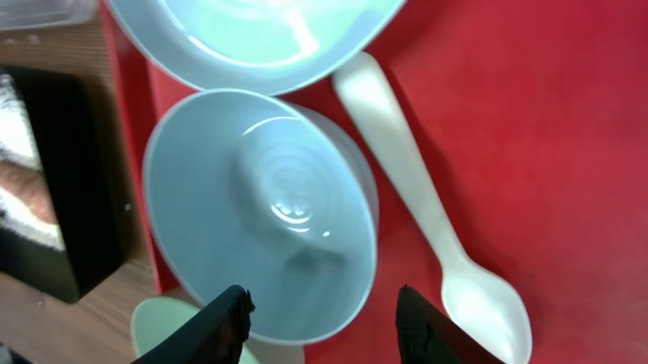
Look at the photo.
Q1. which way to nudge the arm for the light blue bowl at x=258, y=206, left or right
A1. left

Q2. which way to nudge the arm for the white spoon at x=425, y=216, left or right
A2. right

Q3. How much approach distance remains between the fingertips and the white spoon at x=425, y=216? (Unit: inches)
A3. 2.2 inches

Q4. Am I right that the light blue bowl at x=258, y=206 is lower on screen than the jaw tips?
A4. no

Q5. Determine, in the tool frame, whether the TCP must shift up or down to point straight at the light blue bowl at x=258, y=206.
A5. down

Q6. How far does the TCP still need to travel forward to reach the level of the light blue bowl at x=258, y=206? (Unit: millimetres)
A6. 99 millimetres

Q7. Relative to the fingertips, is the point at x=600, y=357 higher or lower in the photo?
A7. lower

